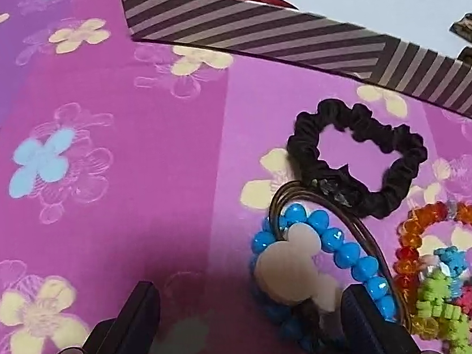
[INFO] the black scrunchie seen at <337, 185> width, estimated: 2.4in.
